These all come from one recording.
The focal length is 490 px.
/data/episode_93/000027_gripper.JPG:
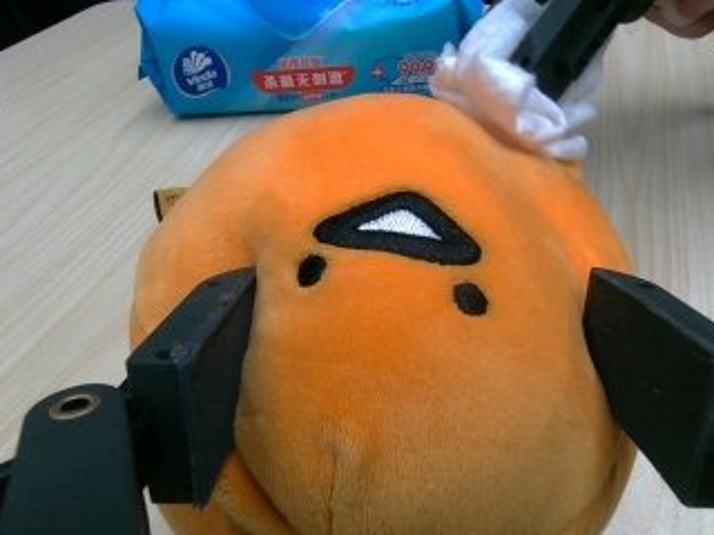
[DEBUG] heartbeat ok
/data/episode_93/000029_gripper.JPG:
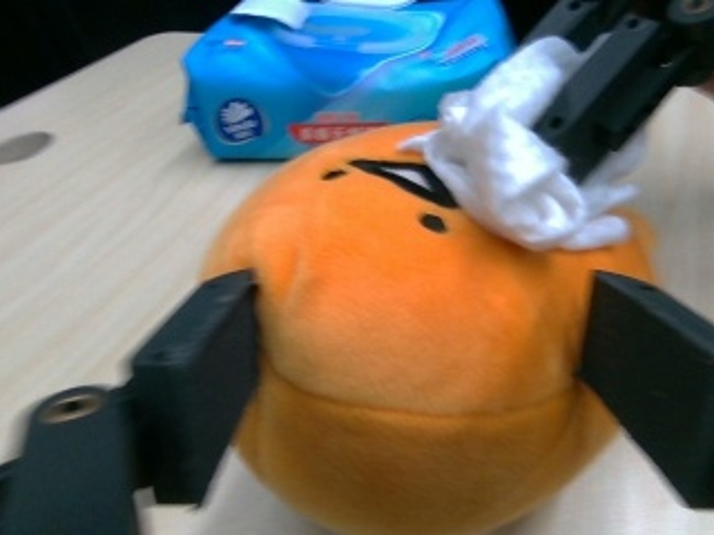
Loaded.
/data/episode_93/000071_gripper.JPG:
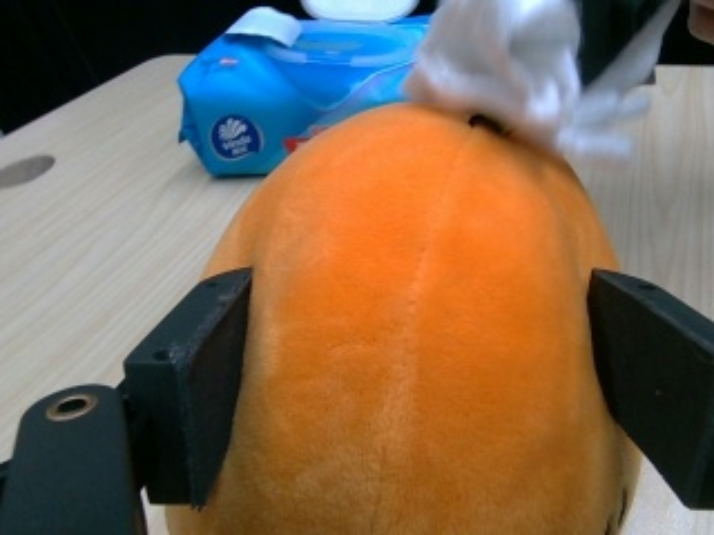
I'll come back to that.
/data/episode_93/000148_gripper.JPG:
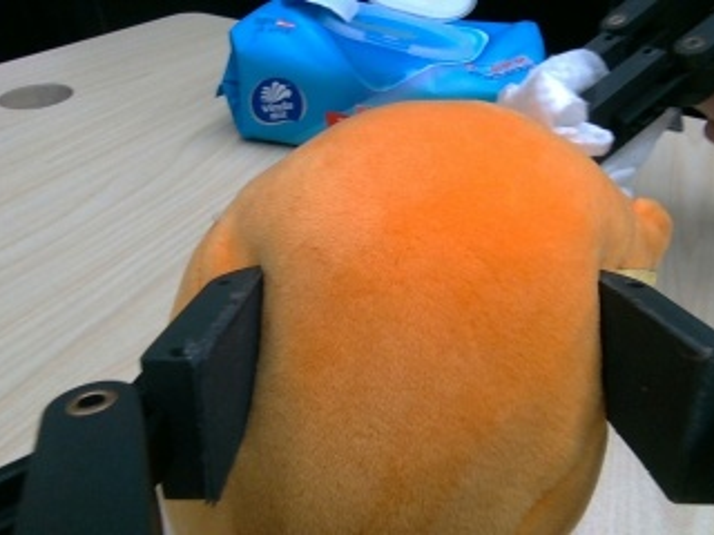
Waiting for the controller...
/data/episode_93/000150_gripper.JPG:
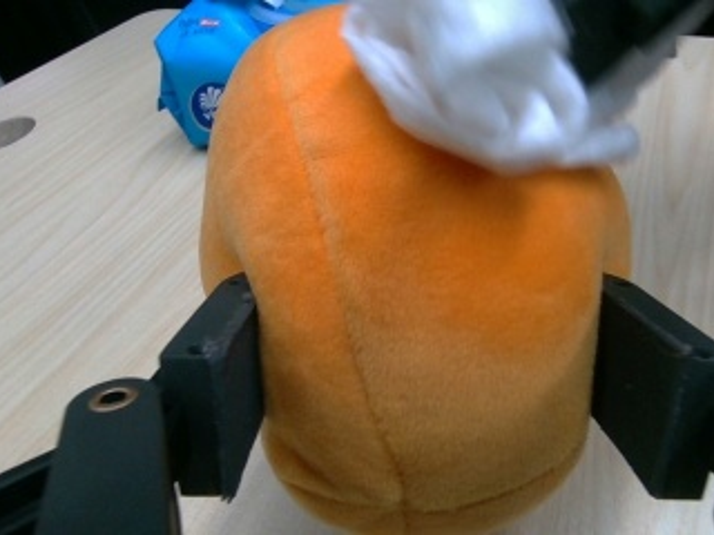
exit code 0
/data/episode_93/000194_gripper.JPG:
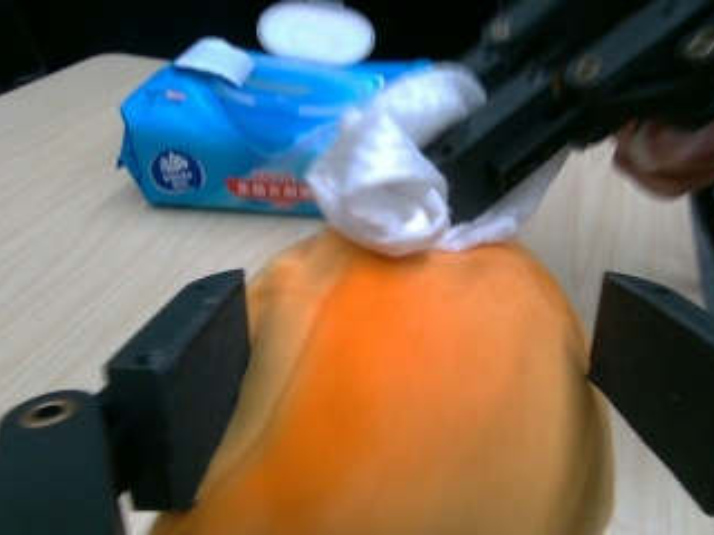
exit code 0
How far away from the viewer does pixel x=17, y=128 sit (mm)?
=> 423 millimetres.
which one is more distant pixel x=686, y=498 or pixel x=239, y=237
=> Pixel x=239, y=237.
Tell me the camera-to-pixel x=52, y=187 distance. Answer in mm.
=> 351 millimetres.
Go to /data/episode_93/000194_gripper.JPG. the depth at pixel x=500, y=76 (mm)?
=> 129 millimetres.
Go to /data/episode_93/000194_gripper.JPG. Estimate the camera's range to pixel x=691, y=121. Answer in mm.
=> 109 millimetres.
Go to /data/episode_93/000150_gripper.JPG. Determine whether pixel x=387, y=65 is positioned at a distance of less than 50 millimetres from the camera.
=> No.
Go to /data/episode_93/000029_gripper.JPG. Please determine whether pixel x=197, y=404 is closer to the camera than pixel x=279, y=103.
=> Yes.
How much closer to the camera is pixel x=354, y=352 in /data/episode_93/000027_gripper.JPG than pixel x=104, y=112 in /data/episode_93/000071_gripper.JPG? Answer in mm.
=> 389 millimetres.
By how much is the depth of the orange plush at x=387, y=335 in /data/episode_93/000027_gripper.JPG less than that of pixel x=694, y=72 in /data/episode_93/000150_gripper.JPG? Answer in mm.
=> 224 millimetres.
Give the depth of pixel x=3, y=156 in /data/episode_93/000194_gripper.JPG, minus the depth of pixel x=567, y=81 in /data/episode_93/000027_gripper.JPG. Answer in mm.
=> 247 millimetres.
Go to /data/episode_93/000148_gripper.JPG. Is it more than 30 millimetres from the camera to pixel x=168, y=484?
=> Yes.
